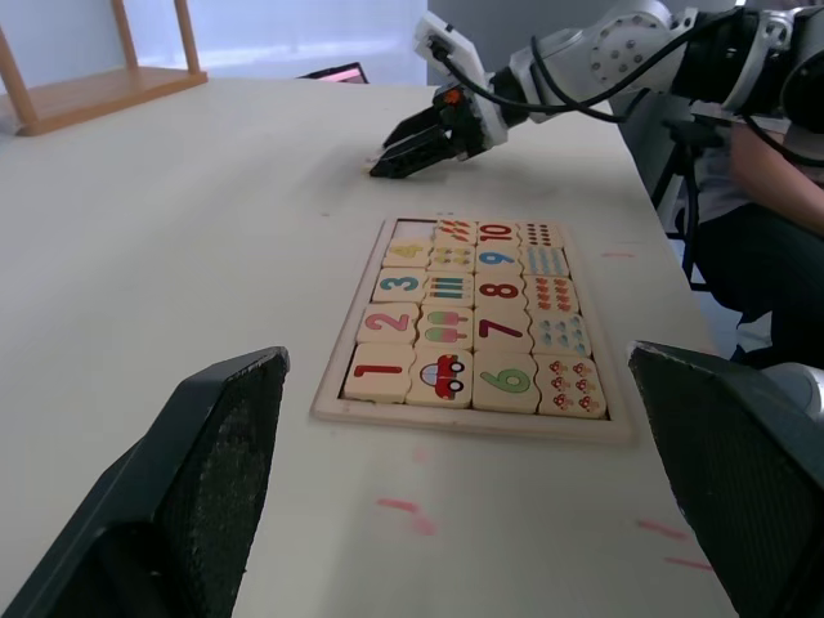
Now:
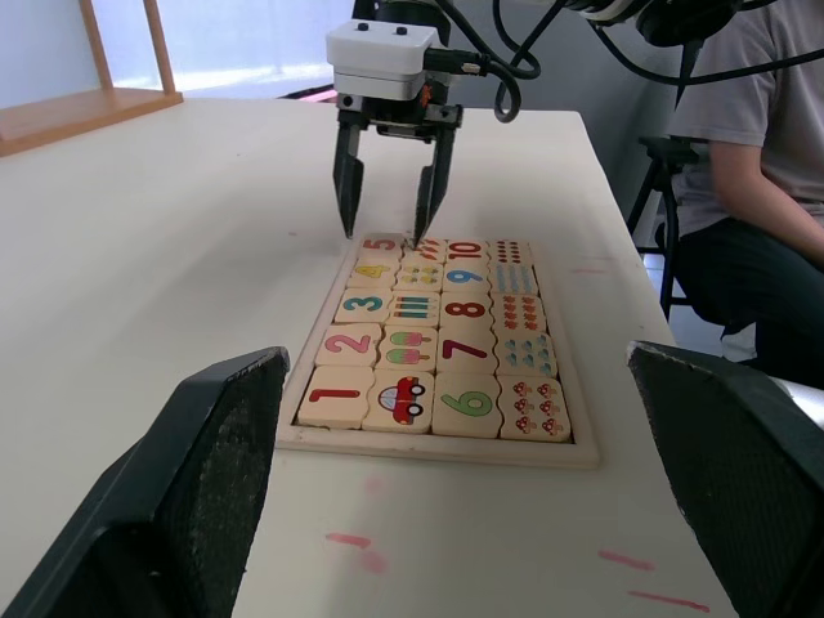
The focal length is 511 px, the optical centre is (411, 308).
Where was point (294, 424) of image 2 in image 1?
[340, 397]
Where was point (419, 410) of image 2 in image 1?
[459, 386]
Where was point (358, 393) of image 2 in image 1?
[400, 369]
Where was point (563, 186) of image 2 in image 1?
[590, 169]
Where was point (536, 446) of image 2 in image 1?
[573, 421]
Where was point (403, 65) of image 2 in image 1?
moved
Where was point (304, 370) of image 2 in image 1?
[346, 346]
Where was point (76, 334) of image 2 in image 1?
[125, 309]
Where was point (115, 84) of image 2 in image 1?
[140, 63]
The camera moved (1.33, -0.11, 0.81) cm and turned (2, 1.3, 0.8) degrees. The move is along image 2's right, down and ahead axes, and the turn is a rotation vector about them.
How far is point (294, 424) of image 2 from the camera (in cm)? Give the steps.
In image 1: (340, 397)
Lens distortion: small
Without the rotation = (340, 397) rotated by (-2, -1.3, -0.8) degrees = (329, 417)
Shift in x = 329 - 294 = 35 px
Pixels from centre = 329 - 411 = -82 px
Depth = (focal length * move right - pixels from centre * move ahead) / shift = (511 * 1.33 - (-82) * 0.81) / 35 = (679.63 - (-66.42)) / 35 = 746.05 / 35 = 21.3 cm
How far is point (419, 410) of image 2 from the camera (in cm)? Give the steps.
In image 1: (459, 386)
Lens distortion: small
Without the rotation = (459, 386) rotated by (-2, -1.3, -0.8) degrees = (449, 404)
Shift in x = 449 - 419 = 30 px
Pixels from centre = 449 - 411 = 38 px
Depth = (focal length * move right - pixels from centre * move ahead) / shift = (511 * 1.33 - 38 * 0.81) / 30 = (679.63 - 30.78) / 30 = 648.85 / 30 = 21.6 cm
